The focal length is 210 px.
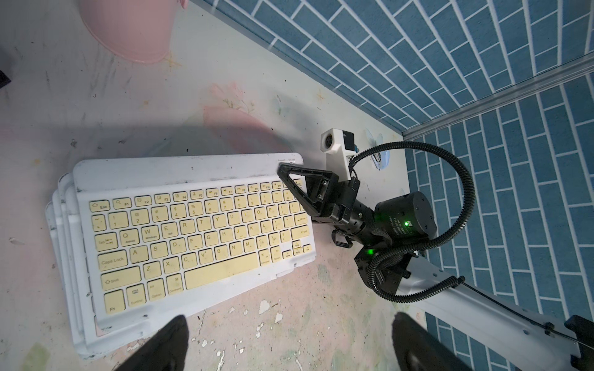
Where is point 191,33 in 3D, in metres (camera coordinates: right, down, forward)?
(-0.156, -0.240, 0.324)

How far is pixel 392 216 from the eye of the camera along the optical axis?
0.273 meters

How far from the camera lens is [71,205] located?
0.181m

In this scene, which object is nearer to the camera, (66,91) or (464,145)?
(66,91)

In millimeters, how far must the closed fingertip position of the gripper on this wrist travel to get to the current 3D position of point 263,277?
177

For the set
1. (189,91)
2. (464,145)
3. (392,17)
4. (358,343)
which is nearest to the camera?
(189,91)

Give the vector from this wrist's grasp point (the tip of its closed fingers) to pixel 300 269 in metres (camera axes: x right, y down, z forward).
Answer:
(0.018, 0.076, 0.292)

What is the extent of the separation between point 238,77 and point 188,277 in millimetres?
313

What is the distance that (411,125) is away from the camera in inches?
31.25

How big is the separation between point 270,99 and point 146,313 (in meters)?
0.360

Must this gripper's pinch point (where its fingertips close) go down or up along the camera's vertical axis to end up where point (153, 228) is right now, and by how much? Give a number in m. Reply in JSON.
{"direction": "up", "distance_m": 0.022}

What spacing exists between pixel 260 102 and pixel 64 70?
247mm

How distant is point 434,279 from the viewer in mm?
293

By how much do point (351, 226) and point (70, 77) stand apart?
37.1 cm

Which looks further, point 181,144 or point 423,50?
point 423,50

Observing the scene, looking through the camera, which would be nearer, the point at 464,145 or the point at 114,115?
the point at 114,115

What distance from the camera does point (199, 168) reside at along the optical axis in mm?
238

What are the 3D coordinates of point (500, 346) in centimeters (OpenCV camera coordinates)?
(25.0, 16.6, 24.7)

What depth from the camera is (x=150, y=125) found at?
0.269 meters

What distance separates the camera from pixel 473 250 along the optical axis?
0.666 meters

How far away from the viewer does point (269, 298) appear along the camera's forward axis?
33.9 centimetres

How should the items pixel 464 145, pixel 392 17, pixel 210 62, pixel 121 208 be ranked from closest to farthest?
pixel 121 208 → pixel 210 62 → pixel 392 17 → pixel 464 145

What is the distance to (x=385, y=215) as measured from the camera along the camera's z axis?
0.281 metres

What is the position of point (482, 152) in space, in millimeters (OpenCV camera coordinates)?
(616, -136, 668)

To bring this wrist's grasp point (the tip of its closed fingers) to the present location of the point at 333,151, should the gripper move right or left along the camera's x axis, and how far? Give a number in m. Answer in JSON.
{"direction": "right", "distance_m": 0.064}

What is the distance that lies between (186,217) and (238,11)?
0.348 meters

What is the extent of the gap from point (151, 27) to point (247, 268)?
11.01 inches
